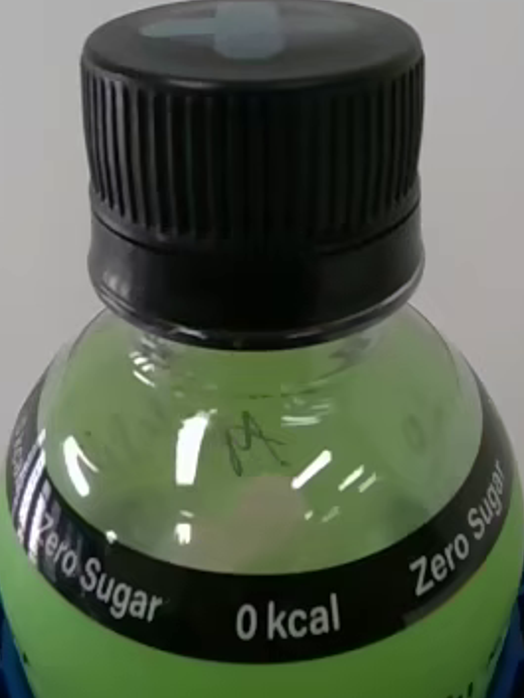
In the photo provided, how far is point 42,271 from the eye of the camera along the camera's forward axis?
0.36 m

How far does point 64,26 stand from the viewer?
313mm

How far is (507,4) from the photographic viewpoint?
0.26 m

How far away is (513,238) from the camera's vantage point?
0.965 ft

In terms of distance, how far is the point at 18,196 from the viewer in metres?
0.35

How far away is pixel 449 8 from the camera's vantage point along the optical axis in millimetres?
267

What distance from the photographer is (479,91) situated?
27.6 cm

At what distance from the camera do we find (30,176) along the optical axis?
1.139ft

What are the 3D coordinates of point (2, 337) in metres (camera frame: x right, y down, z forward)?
(-0.127, -0.006, 0.382)

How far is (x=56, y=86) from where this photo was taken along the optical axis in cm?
32.6
